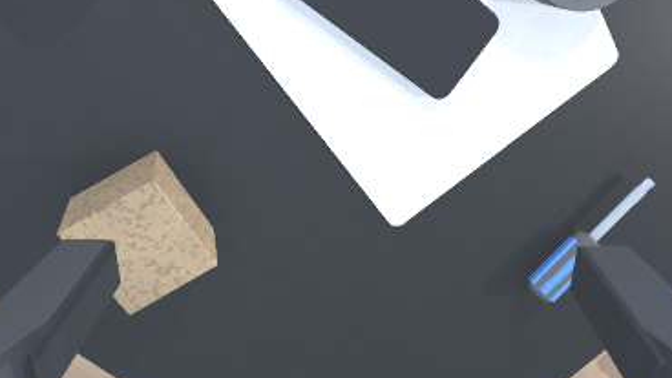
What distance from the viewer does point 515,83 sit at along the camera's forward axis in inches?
16.02

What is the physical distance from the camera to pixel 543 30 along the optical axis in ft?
1.291

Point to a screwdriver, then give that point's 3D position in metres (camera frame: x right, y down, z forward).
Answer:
(563, 258), at (0.189, 0.057, 0.473)

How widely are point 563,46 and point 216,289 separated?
31.1 centimetres

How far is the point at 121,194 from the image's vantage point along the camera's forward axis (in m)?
0.326

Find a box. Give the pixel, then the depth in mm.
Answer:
(145, 231), 334 mm

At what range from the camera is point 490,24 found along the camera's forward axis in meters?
0.372

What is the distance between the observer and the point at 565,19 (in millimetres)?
394

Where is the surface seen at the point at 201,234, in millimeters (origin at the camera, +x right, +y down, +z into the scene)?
(-85, 28, 360)

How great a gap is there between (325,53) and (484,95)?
125mm

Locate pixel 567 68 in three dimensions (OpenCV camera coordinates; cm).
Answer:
(17.2, -9.0, 41.2)

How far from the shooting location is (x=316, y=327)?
0.460 m

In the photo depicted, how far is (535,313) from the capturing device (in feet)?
1.698

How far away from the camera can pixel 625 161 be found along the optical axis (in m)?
0.468
